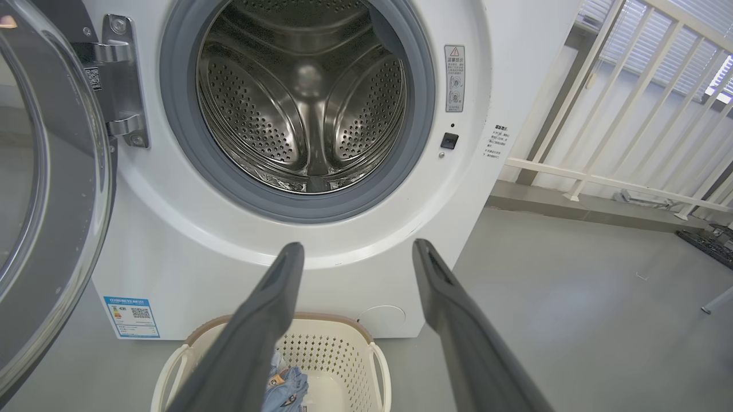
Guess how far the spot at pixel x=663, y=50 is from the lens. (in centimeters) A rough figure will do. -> Approx. 115 cm
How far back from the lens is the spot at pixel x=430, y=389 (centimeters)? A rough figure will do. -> Approx. 55 cm
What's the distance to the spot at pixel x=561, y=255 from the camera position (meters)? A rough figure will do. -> Approx. 1.12 m
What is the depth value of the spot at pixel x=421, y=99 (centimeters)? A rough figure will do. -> Approx. 37 cm
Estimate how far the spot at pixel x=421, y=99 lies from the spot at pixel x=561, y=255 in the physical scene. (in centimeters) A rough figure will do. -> Approx. 109 cm
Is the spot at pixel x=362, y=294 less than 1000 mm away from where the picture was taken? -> Yes
